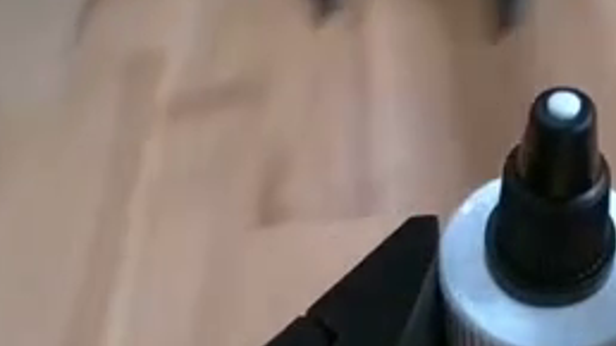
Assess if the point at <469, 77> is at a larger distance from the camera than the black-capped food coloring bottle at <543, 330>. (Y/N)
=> Y
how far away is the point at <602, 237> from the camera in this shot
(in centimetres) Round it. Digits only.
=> 8
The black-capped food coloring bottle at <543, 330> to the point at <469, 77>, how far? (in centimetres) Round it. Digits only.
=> 24
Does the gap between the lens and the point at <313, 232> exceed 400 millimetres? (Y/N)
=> N
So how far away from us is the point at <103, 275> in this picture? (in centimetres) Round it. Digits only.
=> 28
